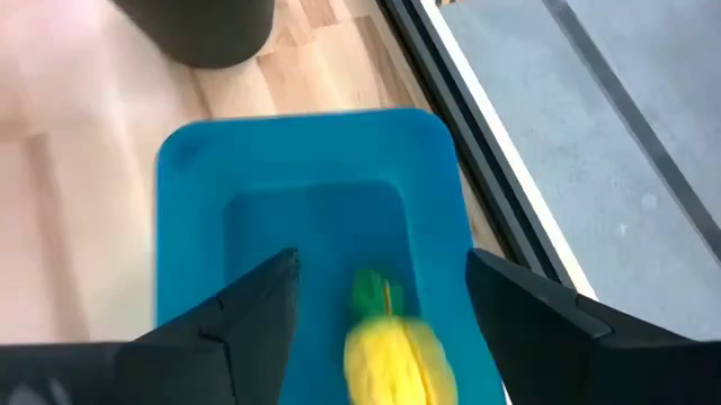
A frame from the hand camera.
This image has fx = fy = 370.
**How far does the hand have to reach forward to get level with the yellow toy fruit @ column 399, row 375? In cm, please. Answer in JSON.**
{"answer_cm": 2.0}

